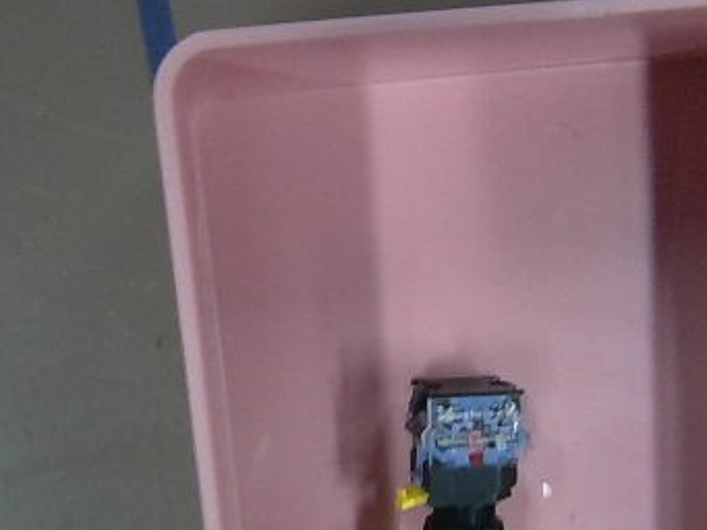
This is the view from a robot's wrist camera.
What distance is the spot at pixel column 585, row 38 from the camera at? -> Around 270mm.
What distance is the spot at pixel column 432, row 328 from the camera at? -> Around 333mm.
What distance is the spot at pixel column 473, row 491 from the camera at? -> Around 311mm.
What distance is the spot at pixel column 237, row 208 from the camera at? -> Around 316mm.
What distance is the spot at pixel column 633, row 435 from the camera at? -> Around 352mm.
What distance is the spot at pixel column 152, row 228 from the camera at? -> Around 313mm.
